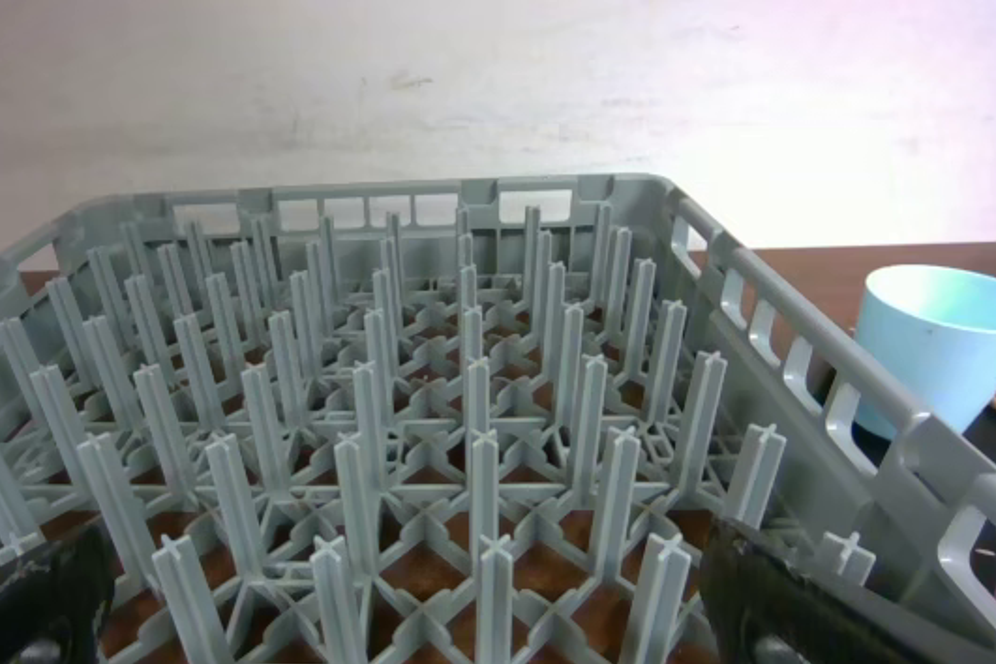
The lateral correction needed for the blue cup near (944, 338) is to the right.
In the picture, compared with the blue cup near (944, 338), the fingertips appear lower.
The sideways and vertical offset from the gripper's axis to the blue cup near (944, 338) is 26.8 cm right and 6.1 cm down.
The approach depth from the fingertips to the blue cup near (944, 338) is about 20.2 cm.
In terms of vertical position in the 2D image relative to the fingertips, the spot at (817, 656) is further down.
